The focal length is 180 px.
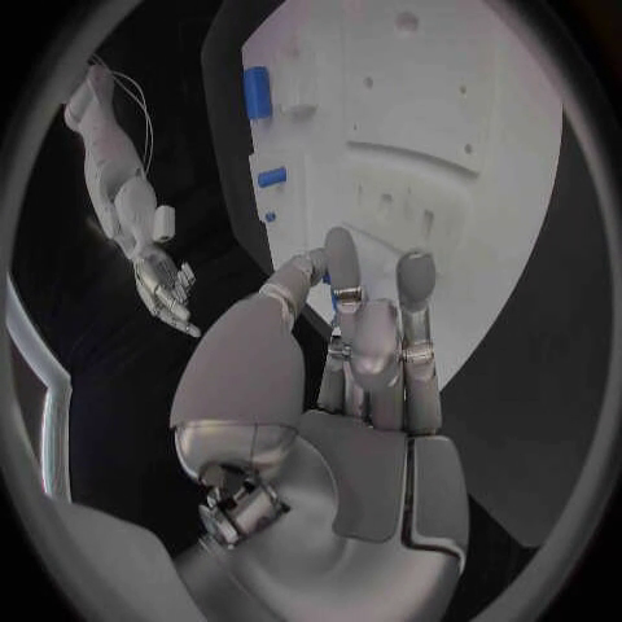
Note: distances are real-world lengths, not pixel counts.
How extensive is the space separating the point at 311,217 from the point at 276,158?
0.272 feet

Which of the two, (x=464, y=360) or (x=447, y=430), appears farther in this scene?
(x=447, y=430)

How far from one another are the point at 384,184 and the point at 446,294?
92 mm

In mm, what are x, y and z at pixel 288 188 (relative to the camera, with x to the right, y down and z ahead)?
(-35, -131, 213)

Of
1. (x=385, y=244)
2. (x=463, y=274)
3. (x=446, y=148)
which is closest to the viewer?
(x=446, y=148)

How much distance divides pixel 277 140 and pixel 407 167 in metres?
0.181

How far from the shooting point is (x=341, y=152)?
0.466 ft

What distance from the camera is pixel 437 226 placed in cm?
10.6

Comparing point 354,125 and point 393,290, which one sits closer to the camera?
point 354,125

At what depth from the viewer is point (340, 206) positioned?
17.0 centimetres

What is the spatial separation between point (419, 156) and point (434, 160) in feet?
0.038

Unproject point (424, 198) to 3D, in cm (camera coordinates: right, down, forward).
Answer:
(8.0, -6.6, 10.5)

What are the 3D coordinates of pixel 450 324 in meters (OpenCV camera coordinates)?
(0.126, 0.009, 0.137)

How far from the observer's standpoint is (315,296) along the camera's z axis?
0.307m

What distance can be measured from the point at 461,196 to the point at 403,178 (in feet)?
0.146

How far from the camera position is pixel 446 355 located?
0.152 metres

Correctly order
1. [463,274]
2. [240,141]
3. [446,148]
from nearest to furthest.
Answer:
[446,148] < [463,274] < [240,141]

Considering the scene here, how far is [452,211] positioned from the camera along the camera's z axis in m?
0.094

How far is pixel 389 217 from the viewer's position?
13.3cm

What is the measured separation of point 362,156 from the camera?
0.130m

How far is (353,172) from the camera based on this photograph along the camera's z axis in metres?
0.142

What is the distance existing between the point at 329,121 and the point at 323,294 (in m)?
0.196

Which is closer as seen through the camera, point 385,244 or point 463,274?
point 463,274
